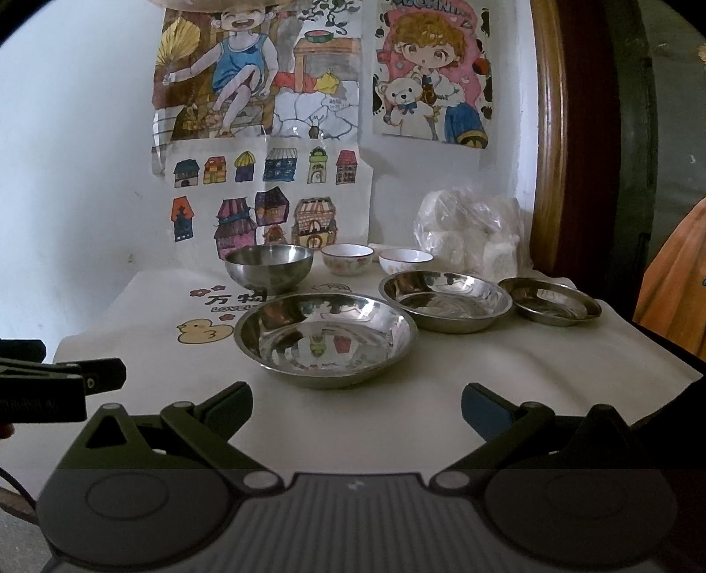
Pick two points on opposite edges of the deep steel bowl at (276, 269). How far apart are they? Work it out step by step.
Actual span ≈ 11.1 cm
Edges: (226, 269), (310, 269)
Span in pixels = 310 - 226 = 84 px
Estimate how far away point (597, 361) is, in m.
0.29
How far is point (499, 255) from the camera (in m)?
0.48
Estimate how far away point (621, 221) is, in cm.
55.7
